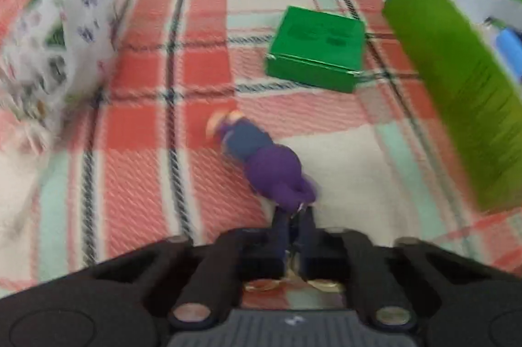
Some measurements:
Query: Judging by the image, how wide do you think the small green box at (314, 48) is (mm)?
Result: 58 mm
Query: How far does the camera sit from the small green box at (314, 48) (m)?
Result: 0.213 m
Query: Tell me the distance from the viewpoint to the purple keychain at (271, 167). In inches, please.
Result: 5.8 in
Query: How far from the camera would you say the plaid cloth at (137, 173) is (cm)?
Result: 16.6 cm
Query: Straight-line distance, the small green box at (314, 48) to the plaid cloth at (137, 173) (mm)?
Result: 131 mm
